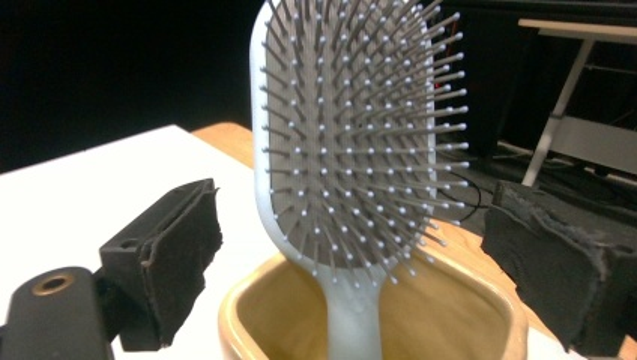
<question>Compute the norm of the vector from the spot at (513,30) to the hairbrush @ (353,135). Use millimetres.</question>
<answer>approximately 1535 millimetres</answer>
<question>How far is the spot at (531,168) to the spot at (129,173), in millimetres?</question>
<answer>approximately 1518 millimetres</answer>
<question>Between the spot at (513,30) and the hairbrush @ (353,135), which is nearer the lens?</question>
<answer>the hairbrush @ (353,135)</answer>
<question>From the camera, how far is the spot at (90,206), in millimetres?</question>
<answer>approximately 329 millimetres</answer>
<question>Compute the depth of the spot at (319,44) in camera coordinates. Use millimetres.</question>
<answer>approximately 94 millimetres</answer>
